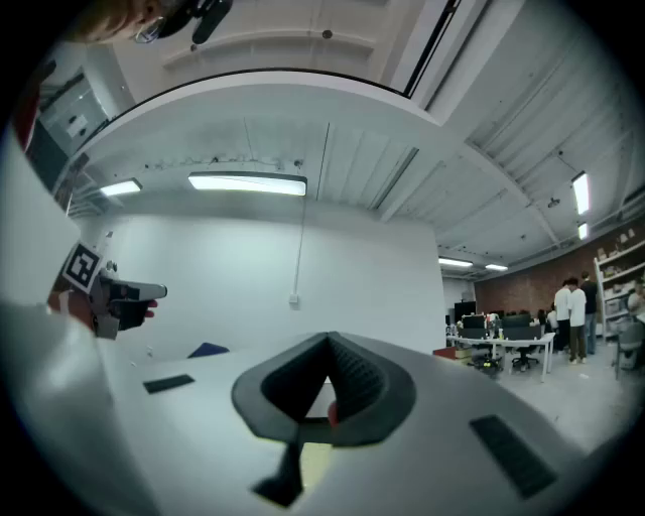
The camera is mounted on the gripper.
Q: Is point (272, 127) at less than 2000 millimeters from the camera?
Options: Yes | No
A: Yes
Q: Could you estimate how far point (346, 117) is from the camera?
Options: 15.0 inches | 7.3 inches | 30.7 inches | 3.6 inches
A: 30.7 inches
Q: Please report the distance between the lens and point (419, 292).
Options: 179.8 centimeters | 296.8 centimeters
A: 179.8 centimeters
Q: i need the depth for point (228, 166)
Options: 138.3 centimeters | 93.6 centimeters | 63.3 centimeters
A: 138.3 centimeters
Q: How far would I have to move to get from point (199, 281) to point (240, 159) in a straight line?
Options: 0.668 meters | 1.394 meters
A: 1.394 meters
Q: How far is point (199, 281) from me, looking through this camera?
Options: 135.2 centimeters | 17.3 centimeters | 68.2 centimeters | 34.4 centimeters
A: 135.2 centimeters
